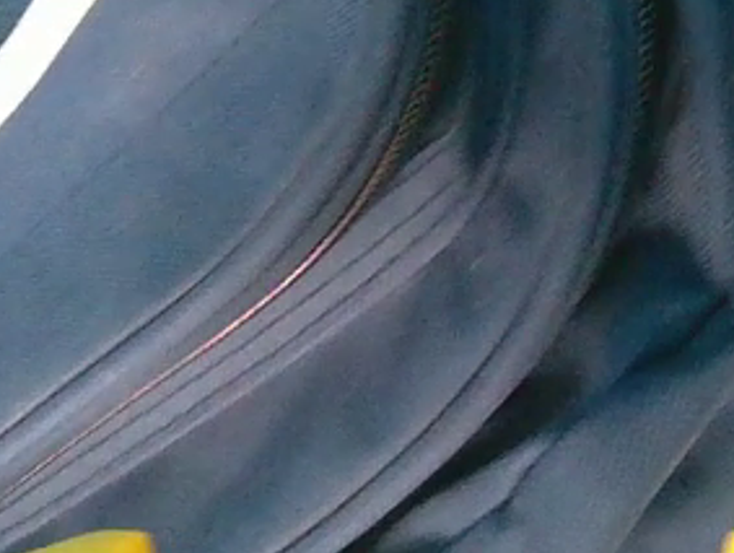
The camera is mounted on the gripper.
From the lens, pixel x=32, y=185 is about 17.0 cm away.
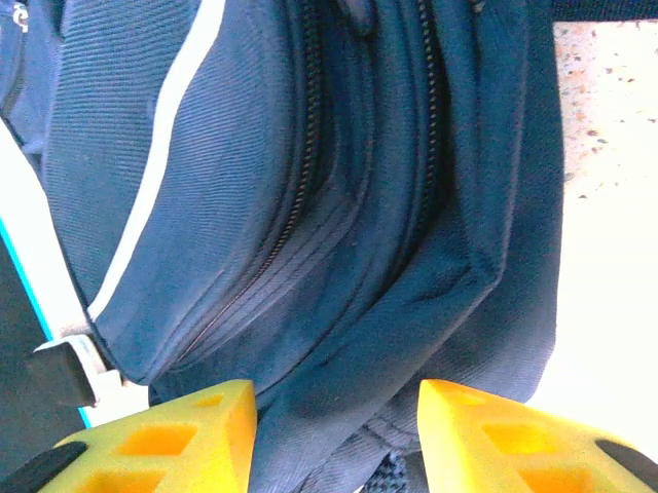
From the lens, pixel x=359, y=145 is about 12.2 cm away.
